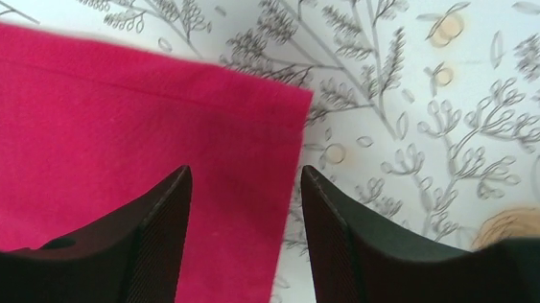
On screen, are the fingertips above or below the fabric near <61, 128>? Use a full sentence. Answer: In the picture, the fingertips are below the fabric near <61, 128>.
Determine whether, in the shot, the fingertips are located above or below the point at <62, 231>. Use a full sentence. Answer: In the shot, the fingertips are above the point at <62, 231>.
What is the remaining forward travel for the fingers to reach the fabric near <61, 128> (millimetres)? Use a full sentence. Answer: The gripper's remaining advance to be level with the fabric near <61, 128> is 24 millimetres.
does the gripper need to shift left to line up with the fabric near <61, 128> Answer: yes
